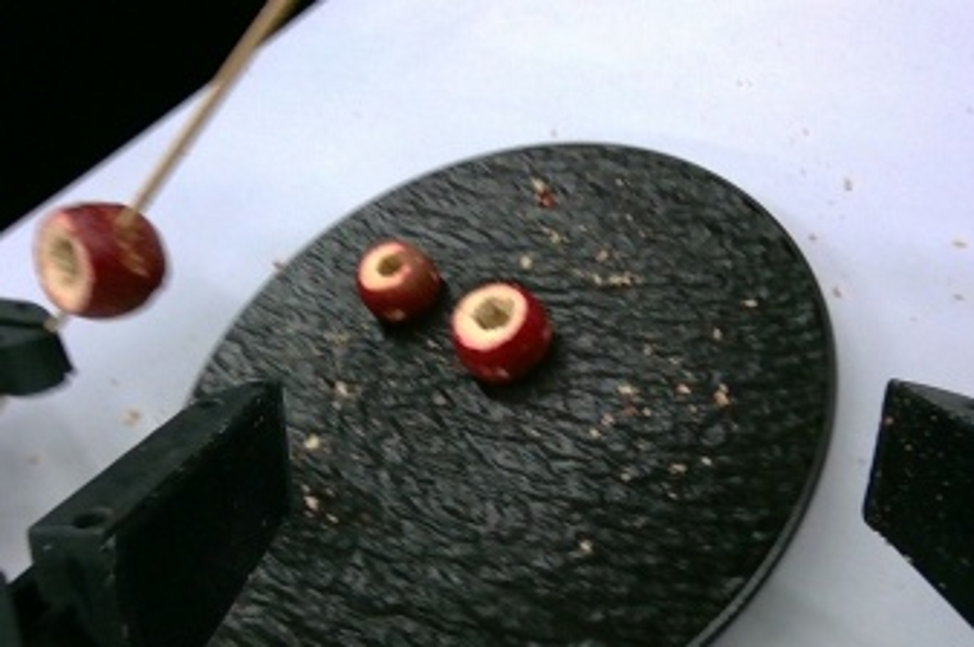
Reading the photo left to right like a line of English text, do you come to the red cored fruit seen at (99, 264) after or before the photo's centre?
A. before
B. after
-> A
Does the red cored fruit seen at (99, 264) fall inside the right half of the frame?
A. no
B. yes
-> A
